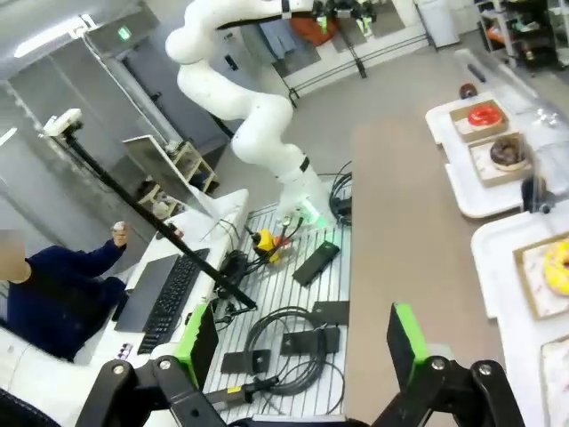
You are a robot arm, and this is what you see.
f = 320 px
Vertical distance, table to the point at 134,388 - 0.425 m
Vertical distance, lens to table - 0.478 m
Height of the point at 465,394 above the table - 0.372 m
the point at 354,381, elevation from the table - 0.000 m
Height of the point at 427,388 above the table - 0.384 m
